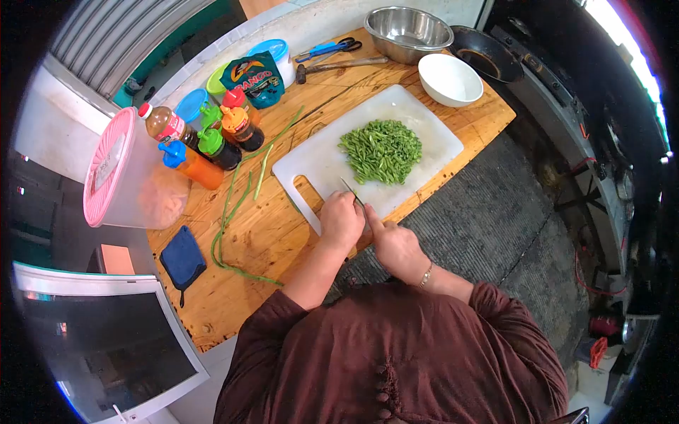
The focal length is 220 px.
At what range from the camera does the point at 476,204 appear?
3.994 feet

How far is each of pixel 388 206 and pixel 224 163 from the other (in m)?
0.41

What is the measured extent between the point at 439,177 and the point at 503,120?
1.034ft

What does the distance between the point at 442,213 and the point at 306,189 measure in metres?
1.02

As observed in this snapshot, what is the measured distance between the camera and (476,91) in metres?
0.40

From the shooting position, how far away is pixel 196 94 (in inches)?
16.77

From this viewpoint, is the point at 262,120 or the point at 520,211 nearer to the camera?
the point at 262,120

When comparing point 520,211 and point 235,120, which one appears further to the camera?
point 520,211

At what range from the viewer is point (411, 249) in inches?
14.08

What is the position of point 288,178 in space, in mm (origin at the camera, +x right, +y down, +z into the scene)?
(-116, -76, 479)

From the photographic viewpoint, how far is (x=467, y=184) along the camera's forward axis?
1246 mm

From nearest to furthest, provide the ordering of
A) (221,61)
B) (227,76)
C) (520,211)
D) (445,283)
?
(445,283) < (227,76) < (221,61) < (520,211)

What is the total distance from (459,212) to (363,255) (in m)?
0.99

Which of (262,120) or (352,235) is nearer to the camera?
(352,235)

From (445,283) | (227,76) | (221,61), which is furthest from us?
(221,61)

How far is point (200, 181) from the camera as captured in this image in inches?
16.84

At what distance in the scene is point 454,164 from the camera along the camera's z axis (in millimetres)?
450

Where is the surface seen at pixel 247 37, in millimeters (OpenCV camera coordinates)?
(-255, -475, 411)

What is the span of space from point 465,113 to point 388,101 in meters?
0.22

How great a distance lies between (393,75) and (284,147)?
365 mm

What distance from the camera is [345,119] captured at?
48.9 cm

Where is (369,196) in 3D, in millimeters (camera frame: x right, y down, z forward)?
(62, -32, 449)

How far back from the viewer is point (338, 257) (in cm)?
36.2
